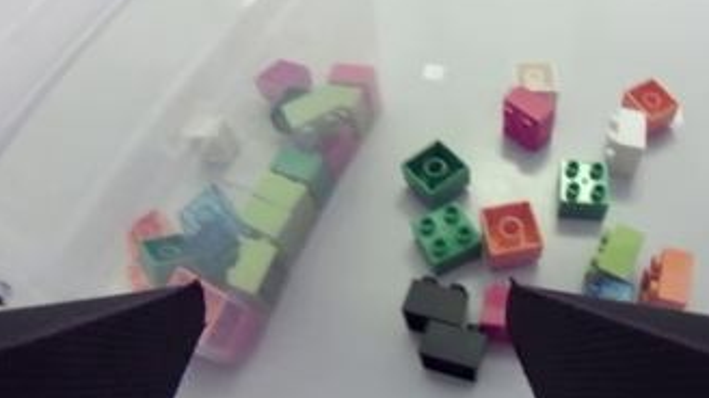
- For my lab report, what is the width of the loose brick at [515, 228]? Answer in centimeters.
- around 3.4cm
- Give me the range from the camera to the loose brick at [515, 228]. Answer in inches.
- around 10.8in
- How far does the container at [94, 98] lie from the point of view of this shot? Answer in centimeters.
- around 29.7cm
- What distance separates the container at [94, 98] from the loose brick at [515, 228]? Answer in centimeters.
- around 28.3cm
